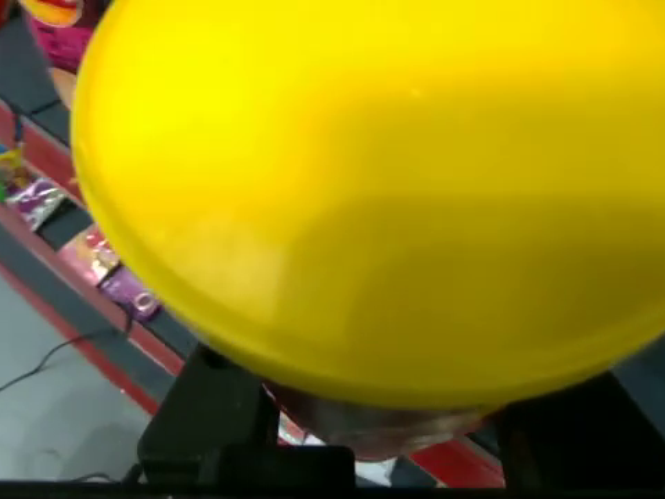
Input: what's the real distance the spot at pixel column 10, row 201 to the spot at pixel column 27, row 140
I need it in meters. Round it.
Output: 0.54 m
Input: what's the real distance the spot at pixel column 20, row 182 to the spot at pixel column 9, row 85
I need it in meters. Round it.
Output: 0.51 m
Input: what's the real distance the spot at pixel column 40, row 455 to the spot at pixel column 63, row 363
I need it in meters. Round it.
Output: 0.22 m
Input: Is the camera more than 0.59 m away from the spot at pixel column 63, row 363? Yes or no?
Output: yes
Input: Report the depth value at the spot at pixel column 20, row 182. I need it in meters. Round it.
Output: 0.92 m
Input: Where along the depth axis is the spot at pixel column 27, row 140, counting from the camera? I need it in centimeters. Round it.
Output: 46 cm
